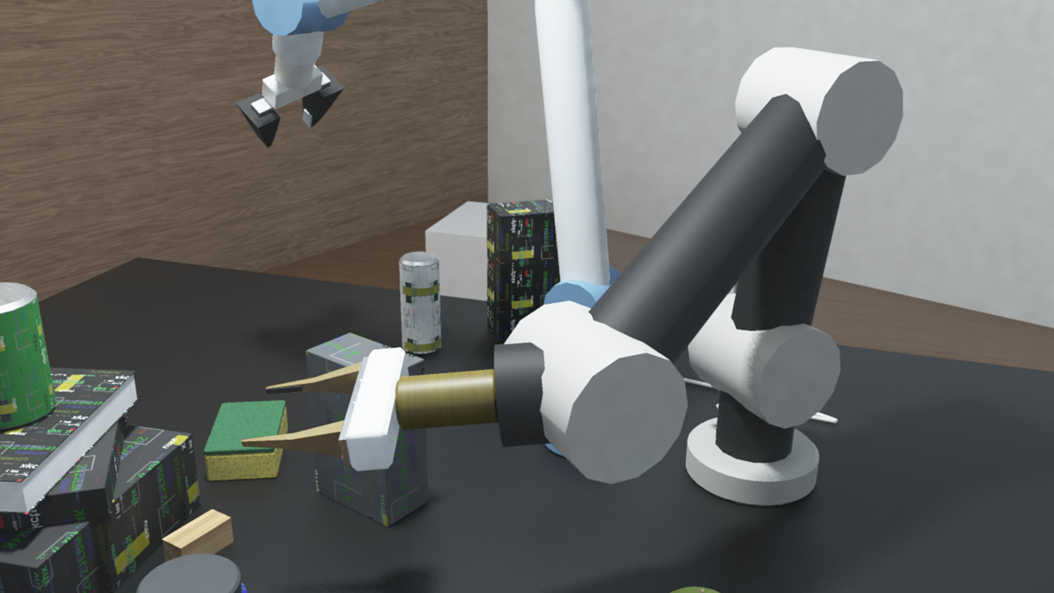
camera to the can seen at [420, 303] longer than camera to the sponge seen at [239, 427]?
yes
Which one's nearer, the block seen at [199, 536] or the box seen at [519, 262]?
block
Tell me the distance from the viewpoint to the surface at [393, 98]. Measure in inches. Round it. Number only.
166
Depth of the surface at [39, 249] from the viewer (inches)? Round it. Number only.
123
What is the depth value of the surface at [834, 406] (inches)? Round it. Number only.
46
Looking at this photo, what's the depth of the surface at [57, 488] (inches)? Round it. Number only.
31
